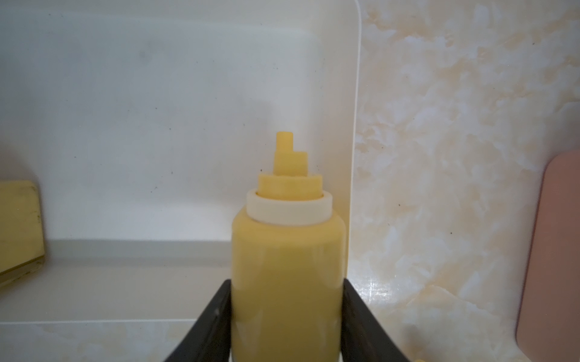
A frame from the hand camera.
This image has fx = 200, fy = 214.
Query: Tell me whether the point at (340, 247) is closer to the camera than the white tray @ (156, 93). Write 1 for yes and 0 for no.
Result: 1
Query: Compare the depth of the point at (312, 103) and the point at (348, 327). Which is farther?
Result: the point at (312, 103)
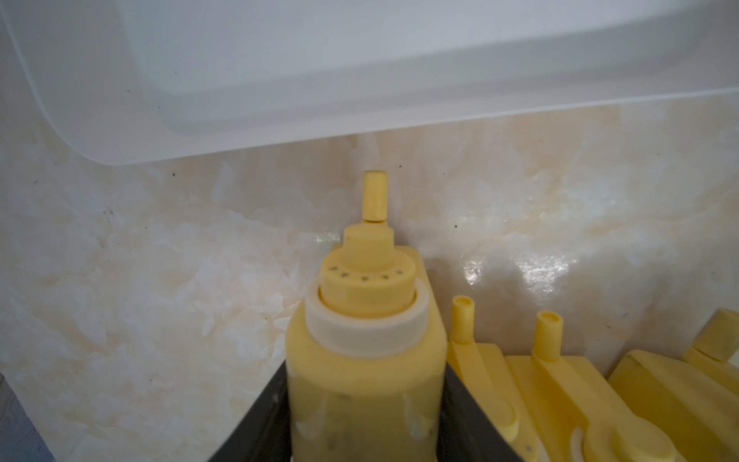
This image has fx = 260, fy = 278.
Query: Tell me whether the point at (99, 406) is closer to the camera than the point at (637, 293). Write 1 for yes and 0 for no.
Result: 0
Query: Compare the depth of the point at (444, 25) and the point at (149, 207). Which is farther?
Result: the point at (149, 207)
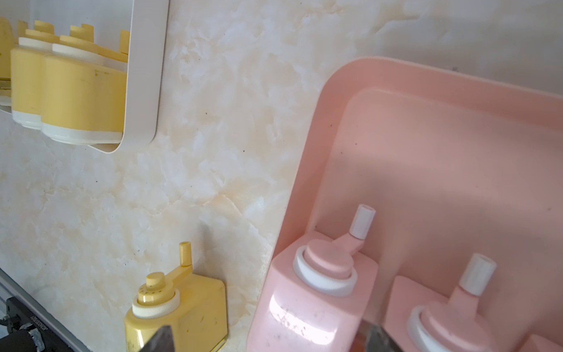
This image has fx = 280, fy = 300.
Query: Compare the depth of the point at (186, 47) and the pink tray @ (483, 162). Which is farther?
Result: the point at (186, 47)
